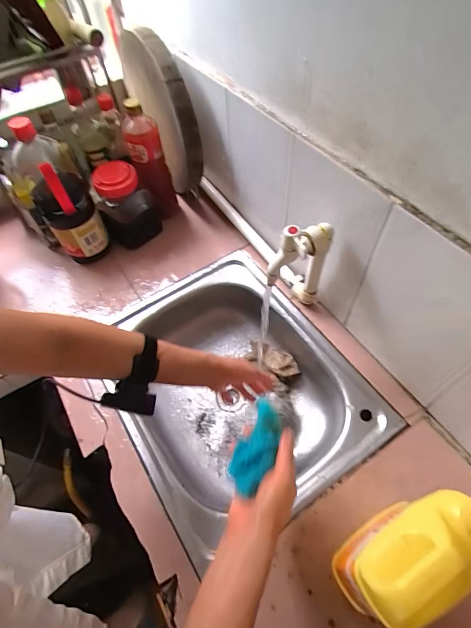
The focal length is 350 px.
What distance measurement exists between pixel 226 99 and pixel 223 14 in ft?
0.427

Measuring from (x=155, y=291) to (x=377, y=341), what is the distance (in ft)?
1.541

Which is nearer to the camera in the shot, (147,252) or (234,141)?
(234,141)

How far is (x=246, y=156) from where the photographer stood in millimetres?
718

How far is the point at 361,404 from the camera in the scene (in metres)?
0.626

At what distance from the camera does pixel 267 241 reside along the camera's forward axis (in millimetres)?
824

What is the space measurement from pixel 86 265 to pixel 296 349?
53.2 centimetres

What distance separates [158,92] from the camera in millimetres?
728

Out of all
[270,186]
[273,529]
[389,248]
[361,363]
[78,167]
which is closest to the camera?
[273,529]

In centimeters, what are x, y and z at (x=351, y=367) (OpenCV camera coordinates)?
(21.9, 10.1, 65.7)

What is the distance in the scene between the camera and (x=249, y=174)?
2.440 ft

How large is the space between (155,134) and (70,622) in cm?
82.5

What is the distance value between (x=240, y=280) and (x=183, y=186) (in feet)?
1.069

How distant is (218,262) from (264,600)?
616 mm

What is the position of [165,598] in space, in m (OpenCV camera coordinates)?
(-0.103, 0.421, 0.516)

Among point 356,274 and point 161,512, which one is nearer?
point 161,512

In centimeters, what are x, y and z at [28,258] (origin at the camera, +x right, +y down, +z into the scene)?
(-51.2, -13.8, 86.1)

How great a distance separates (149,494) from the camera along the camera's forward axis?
544 mm

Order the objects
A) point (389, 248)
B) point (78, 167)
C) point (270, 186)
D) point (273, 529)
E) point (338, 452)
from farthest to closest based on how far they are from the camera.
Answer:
point (78, 167) > point (270, 186) > point (338, 452) > point (389, 248) > point (273, 529)

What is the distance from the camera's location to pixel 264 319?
683mm

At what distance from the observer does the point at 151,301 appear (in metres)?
0.776

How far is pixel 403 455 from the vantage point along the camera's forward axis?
1.852 feet

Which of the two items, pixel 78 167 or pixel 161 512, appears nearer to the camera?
pixel 161 512
